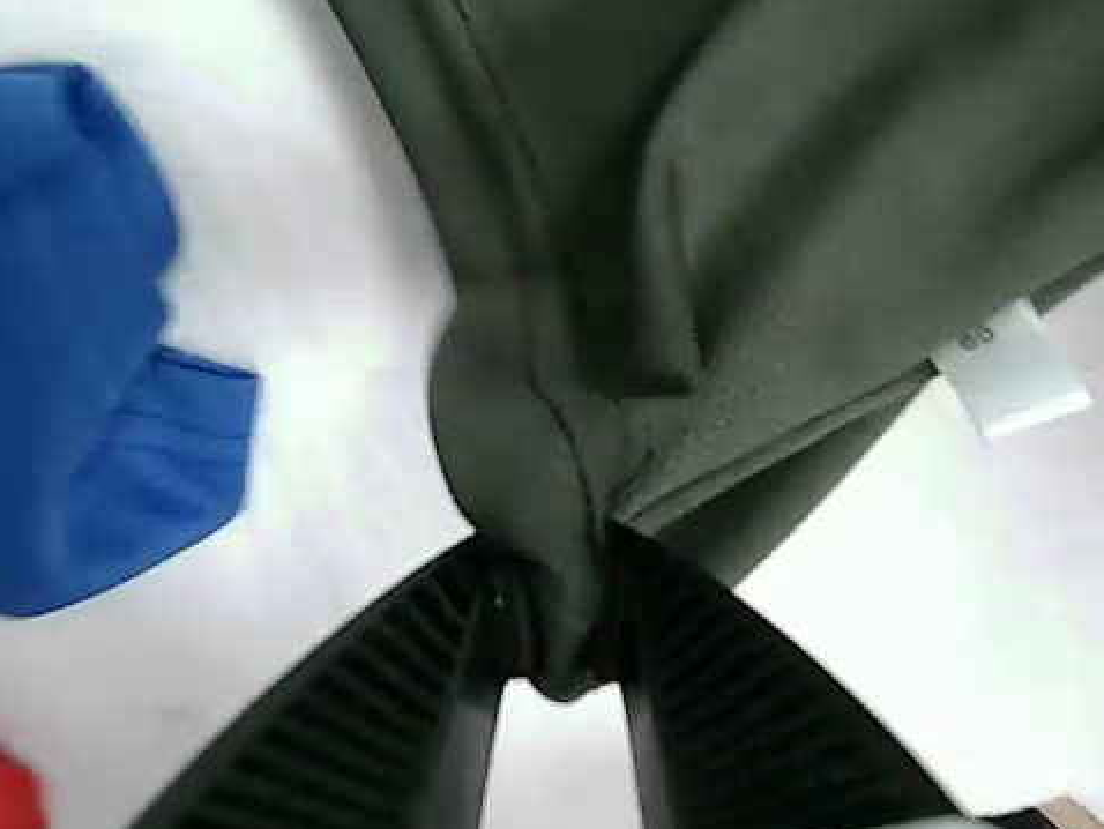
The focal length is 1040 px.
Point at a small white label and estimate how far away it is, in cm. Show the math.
Location: (1005, 370)
Opposite edges: (978, 327), (1038, 420)
Size in pixels = sqrt((1038 - 978)**2 + (420 - 327)**2) = 111 px
Actual size ~ 1.9 cm
Distance from the camera = focal length * actual size / size in pixels = 1040 * 1.9 / 111 = 17.8 cm
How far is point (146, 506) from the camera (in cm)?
18.6
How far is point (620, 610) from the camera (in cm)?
12.0
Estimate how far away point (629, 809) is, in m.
0.234
